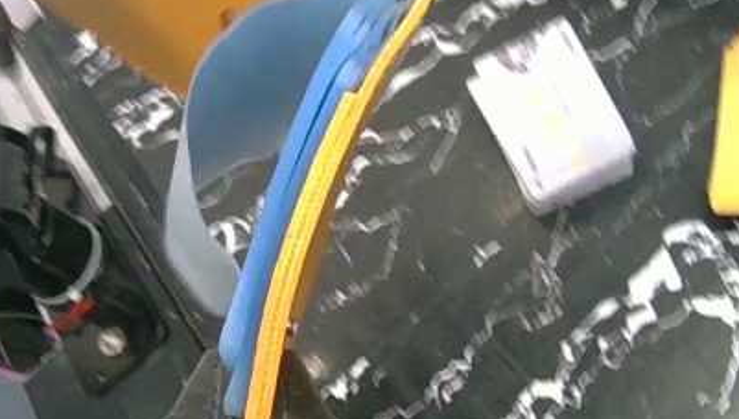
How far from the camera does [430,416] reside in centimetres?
41.6

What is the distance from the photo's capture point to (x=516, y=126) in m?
0.444

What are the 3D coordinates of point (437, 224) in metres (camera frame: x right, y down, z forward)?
(0.037, 0.009, 0.462)

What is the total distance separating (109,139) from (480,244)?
12.16 inches

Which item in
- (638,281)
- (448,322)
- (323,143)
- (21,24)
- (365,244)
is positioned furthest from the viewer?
(21,24)

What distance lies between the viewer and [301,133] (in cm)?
10.9

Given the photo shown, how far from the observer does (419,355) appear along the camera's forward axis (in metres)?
0.432

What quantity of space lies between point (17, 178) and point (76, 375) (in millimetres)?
147

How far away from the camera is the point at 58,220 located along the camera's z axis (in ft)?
1.634

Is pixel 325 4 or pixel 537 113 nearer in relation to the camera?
pixel 325 4

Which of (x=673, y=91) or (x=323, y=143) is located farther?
(x=673, y=91)

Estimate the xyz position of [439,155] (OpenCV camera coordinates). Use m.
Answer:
(0.039, -0.031, 0.481)

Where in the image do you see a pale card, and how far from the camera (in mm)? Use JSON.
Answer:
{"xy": [548, 115], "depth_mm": 440}

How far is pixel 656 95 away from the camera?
0.447 meters

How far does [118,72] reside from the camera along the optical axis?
62.7 centimetres

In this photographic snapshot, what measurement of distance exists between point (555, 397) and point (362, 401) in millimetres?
101

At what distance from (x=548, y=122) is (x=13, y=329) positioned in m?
0.392

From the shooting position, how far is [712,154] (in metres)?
0.422
